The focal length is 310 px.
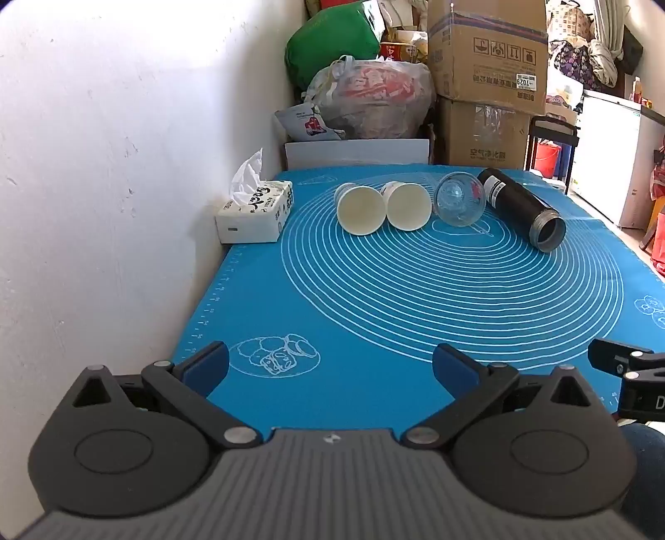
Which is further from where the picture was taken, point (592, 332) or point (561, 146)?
point (561, 146)

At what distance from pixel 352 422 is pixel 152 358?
202 millimetres

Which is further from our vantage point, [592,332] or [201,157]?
[201,157]

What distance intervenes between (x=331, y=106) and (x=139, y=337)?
0.720m

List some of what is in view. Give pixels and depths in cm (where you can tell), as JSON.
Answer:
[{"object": "tissue box", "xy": [254, 214], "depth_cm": 40.9}, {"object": "clear glass cup", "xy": [459, 200]}, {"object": "white wall", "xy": [104, 166], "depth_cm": 19.6}, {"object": "black cylindrical flask", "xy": [522, 210], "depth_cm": 37.9}, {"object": "blue mat", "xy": [416, 299], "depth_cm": 31.5}]

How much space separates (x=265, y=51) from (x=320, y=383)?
72.5cm

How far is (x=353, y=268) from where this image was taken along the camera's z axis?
369 millimetres

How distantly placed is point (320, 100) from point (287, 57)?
0.213 meters

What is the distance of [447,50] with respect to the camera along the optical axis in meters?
0.571

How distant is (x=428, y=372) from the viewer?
0.785ft

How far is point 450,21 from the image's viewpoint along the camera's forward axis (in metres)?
0.495

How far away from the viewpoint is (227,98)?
1.398ft

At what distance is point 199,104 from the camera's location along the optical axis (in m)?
0.345

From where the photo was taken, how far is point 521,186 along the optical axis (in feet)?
1.360

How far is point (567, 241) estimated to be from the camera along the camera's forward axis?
1.279 ft

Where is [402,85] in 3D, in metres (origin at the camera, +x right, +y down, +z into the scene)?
(0.180, -0.490, 0.697)

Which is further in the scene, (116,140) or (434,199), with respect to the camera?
(434,199)

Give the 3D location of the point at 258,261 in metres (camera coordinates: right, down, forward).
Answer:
(-0.098, -0.015, 0.397)
